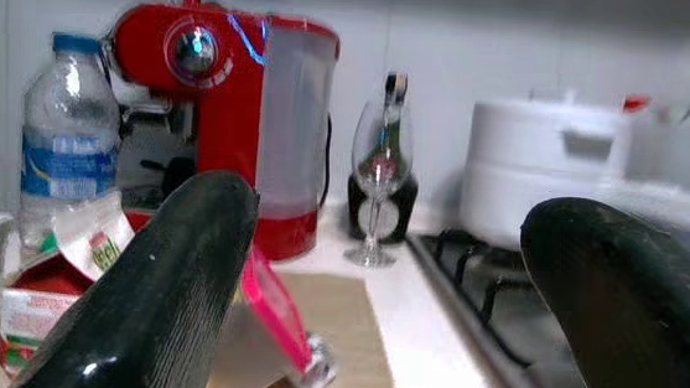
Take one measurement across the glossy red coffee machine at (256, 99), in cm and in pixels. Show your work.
Physical span ≈ 20.9 cm
Edges: (197, 147), (337, 36)
Apparent span = √((337 - 197)² + (147 - 36)²) = 179 px
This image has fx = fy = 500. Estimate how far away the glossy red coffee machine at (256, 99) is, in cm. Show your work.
Distance from the camera = focal length · physical span / apparent span = 500 · 20.9 / 179 = 58.4 cm
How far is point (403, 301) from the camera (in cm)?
49.6
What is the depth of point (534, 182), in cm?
55.5
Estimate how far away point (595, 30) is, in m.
0.818
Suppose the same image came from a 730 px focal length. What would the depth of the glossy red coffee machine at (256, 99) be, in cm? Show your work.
Distance from the camera = focal length · physical span / apparent span = 730 · 20.9 / 179 = 85.2 cm
